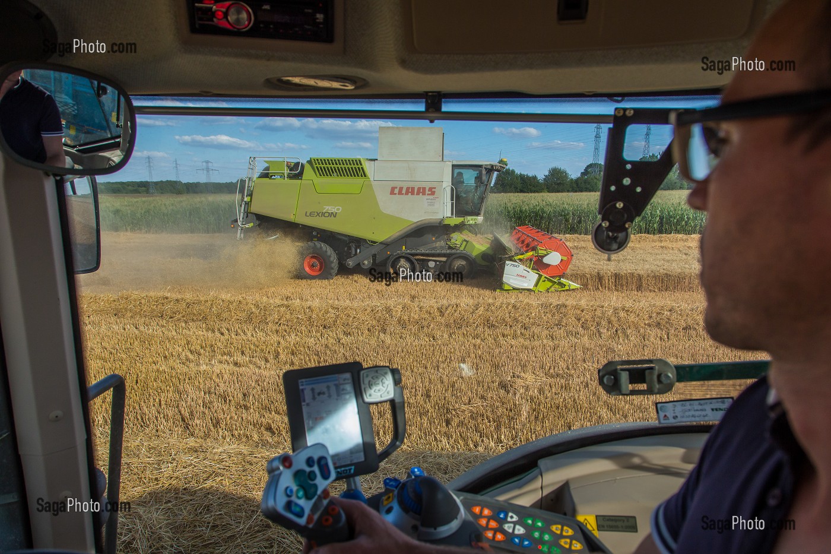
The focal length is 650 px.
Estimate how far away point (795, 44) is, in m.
0.708
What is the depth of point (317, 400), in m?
0.951
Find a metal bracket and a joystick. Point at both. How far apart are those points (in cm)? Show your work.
Metal bracket: pixel (672, 373), depth ≈ 108.0 cm
Joystick: pixel (304, 496), depth ≈ 82.8 cm
Difference across the image ≈ 58.3 cm
Depth difference = 108.0 − 82.8 = 25.2 cm
Total distance = √(difference across the image² + depth difference²) = √(58.3² + 25.2²) = 63.5 cm
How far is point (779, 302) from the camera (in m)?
0.711
